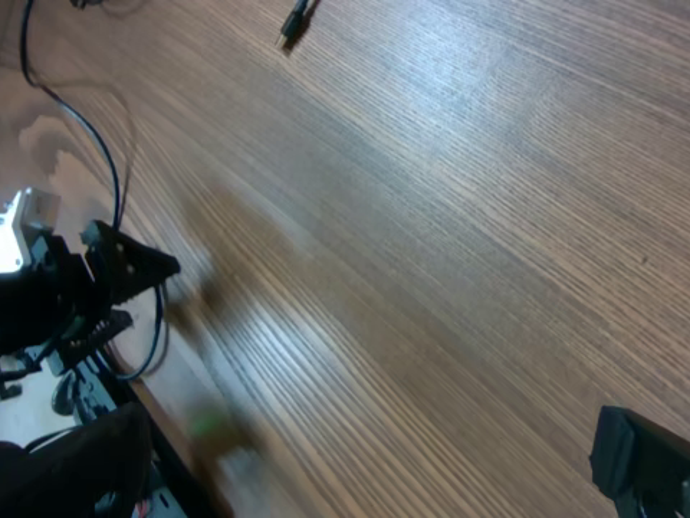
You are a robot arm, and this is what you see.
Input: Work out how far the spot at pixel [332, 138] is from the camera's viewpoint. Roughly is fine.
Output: Approximately 36 cm.
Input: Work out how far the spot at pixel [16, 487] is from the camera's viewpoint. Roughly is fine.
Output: Approximately 6 cm.
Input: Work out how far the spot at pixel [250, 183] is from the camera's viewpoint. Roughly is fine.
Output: Approximately 40 cm.
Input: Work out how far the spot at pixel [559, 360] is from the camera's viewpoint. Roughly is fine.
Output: Approximately 27 cm.
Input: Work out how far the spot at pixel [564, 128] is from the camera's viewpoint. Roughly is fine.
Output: Approximately 26 cm.
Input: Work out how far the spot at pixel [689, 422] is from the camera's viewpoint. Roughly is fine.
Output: Approximately 23 cm.
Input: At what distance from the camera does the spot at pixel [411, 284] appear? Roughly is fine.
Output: Depth: 32 cm.
